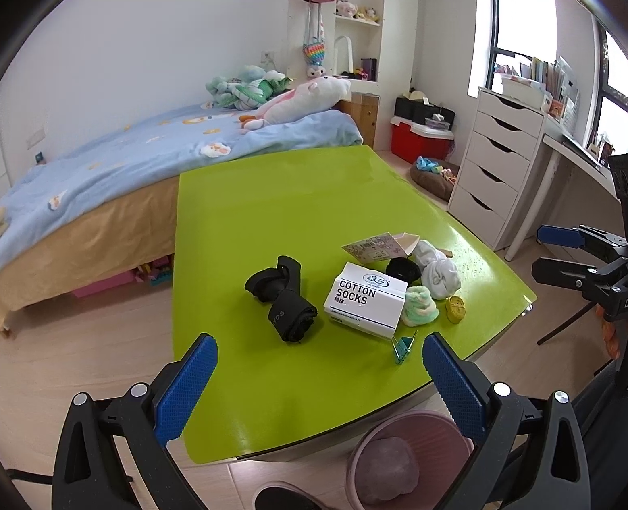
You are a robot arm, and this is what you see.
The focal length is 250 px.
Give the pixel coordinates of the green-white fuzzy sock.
x=418, y=308

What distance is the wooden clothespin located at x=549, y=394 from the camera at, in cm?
Wooden clothespin not visible.

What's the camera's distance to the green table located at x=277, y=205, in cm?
39.3 centimeters.

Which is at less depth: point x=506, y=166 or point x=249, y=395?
Point x=249, y=395.

